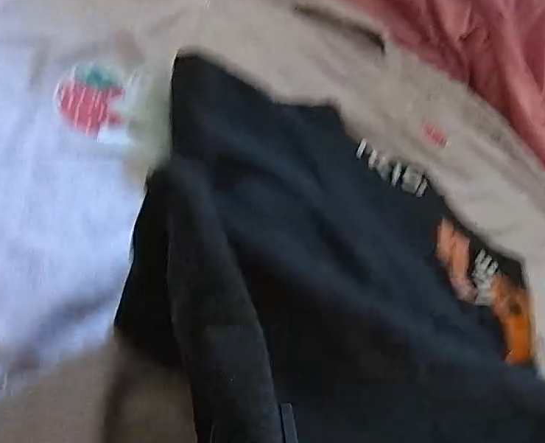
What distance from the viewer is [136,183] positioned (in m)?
0.240

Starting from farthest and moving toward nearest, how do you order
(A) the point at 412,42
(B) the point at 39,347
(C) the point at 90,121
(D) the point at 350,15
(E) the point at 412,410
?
(A) the point at 412,42 → (D) the point at 350,15 → (C) the point at 90,121 → (E) the point at 412,410 → (B) the point at 39,347

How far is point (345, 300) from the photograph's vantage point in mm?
190

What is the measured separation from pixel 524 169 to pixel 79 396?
29.60 inches

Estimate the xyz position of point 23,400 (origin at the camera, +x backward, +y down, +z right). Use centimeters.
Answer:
(-13.5, 6.0, -8.9)

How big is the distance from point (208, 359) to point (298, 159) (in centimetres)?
19.6

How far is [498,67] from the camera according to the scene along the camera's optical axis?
683mm

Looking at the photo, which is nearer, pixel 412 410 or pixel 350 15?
pixel 412 410

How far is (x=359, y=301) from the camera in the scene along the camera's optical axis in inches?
7.59

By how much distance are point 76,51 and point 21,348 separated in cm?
21.6

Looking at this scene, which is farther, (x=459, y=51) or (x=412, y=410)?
(x=459, y=51)

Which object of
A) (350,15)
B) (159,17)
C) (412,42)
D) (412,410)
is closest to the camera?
(412,410)

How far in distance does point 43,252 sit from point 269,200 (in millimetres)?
119

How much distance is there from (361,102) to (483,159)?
0.267 m

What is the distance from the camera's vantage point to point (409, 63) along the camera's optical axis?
0.634m

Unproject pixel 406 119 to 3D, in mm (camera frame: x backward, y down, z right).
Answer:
(-510, -124, 156)

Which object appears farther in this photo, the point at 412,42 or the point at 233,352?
the point at 412,42

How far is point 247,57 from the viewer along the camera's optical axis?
1.291ft

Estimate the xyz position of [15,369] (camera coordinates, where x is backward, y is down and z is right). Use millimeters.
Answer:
(-140, 50, -94)

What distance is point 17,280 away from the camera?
16.2cm

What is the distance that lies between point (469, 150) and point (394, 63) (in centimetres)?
16.0

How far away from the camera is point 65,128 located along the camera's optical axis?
0.773 ft

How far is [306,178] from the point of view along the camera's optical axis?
10.82 inches
